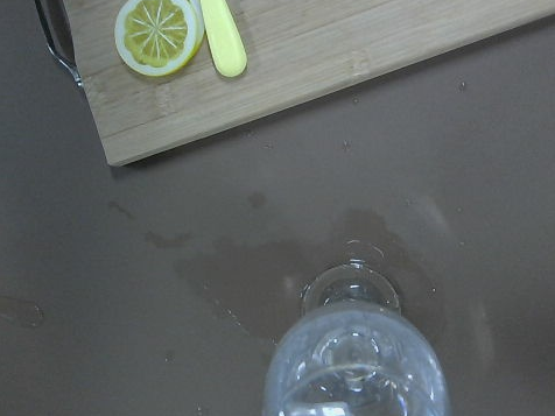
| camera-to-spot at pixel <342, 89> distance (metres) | 0.369 |
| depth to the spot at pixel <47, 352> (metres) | 0.406 |
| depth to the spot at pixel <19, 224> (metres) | 0.404 |
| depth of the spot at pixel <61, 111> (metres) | 0.395 |
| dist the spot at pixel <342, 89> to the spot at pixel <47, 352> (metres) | 0.290 |
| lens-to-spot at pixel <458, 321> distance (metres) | 0.368 |
